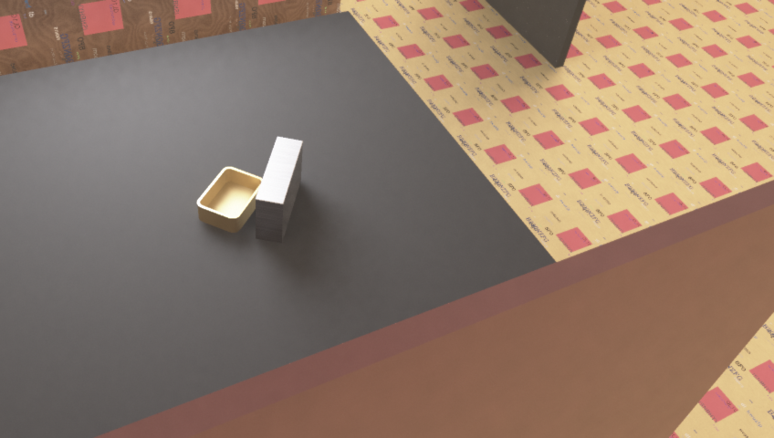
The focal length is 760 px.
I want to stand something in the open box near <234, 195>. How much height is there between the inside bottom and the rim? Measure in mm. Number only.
28
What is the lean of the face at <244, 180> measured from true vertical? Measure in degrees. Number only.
1
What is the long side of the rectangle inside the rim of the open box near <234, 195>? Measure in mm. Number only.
86
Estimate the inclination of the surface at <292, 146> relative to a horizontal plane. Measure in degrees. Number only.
0
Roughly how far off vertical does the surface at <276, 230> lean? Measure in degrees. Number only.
0
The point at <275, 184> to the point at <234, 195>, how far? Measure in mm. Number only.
115
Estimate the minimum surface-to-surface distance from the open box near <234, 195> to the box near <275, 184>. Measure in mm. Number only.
9
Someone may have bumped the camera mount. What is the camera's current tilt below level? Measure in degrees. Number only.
47
